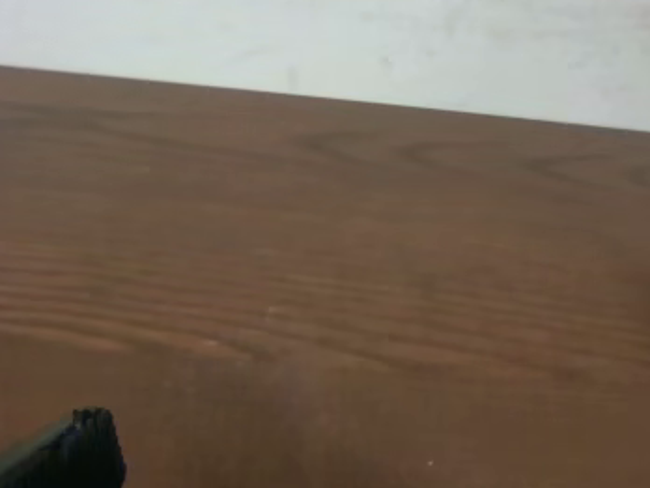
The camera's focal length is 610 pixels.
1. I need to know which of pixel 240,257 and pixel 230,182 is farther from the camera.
pixel 230,182
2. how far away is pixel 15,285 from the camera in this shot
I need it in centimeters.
36.0 centimeters
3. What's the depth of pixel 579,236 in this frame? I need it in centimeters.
43.0 centimeters
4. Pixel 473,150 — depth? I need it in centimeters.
52.8 centimeters
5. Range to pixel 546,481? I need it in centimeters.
27.0 centimeters
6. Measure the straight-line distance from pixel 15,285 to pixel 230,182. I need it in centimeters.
15.9 centimeters
